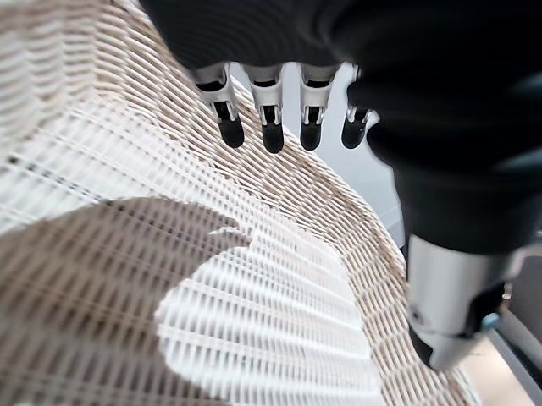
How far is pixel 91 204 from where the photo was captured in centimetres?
13.1

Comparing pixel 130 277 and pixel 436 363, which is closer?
pixel 436 363

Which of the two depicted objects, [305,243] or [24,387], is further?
[305,243]

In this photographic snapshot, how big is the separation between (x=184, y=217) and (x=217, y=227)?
0.026 metres

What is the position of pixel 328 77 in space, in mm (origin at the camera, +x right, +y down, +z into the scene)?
(20, -56, 103)

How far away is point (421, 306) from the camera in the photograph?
75 mm

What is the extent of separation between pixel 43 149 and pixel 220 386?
14.4 cm

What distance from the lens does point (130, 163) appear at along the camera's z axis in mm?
164

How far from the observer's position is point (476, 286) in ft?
0.205

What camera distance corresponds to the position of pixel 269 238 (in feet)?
0.751

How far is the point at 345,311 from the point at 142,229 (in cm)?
19.1

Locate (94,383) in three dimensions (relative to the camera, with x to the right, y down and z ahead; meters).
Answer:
(-0.065, 0.059, 0.093)

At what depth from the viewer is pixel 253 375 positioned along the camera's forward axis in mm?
140

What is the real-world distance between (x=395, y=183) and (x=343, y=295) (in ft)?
0.719

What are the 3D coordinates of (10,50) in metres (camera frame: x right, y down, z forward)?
(-0.106, -0.068, 0.103)

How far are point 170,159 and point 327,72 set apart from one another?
138 millimetres

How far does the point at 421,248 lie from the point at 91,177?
15.5cm

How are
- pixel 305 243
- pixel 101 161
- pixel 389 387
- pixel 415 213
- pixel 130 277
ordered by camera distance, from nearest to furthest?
pixel 415 213, pixel 130 277, pixel 101 161, pixel 389 387, pixel 305 243

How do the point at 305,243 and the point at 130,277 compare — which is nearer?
the point at 130,277

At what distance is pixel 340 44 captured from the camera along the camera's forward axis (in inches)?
2.19

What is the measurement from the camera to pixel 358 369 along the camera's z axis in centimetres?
21.0

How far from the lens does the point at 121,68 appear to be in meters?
0.179

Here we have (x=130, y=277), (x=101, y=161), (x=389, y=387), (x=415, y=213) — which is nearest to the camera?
(x=415, y=213)
